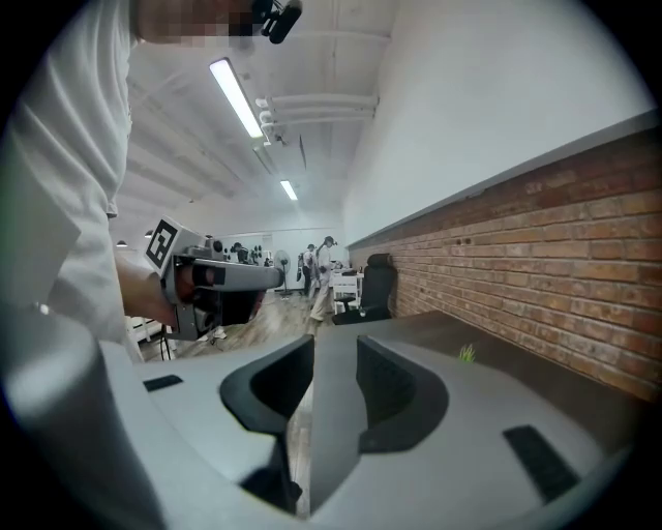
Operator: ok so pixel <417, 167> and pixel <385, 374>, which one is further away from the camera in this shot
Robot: Pixel <417, 167>.
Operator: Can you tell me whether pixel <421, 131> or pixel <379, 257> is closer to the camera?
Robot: Pixel <421, 131>.
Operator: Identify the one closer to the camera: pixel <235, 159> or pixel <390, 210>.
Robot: Pixel <390, 210>.
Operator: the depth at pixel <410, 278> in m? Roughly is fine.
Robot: 1.4 metres.
